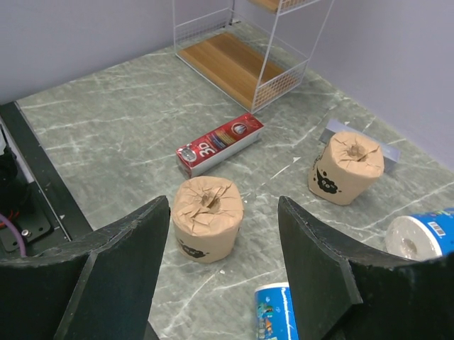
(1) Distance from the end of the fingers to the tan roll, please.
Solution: 250 millimetres
